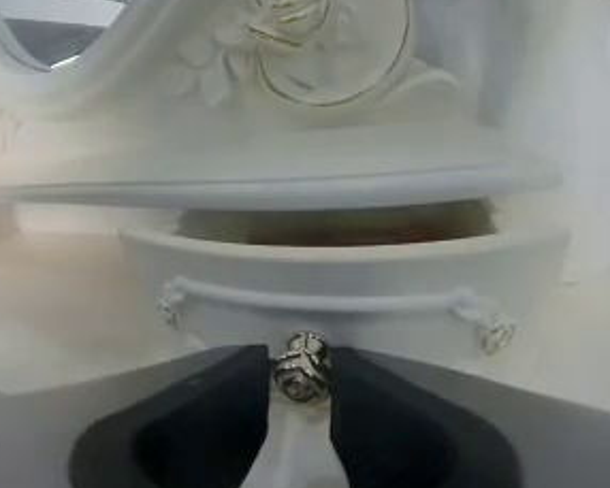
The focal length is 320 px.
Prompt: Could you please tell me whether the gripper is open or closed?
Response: The gripper is closed around a metallic, rose-shaped knob, with its jaws held apart by it.

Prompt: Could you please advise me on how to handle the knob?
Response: Grip it firmly and pull gently.

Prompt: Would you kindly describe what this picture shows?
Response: A gripper with dark fingers is at a rose-shaped metallic knob on a slightly open drawer in an ornate white piece of furniture with carved floral decoration.

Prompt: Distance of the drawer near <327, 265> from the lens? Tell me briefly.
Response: The depth of the drawer near <327, 265> is 0.108 meters.

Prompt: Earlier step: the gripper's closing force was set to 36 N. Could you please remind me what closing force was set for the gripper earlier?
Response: 36 N

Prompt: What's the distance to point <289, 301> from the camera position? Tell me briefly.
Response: The photo places point <289, 301> at a depth of 0.115 meters.

